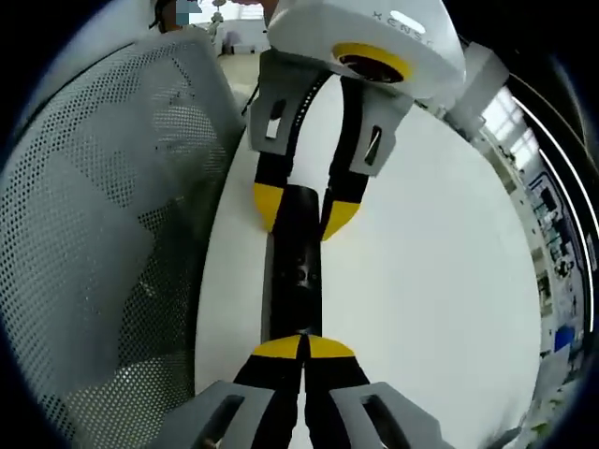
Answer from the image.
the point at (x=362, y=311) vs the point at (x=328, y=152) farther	point at (x=328, y=152)
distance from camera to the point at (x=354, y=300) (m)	0.171
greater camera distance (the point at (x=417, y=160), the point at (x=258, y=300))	point at (x=417, y=160)
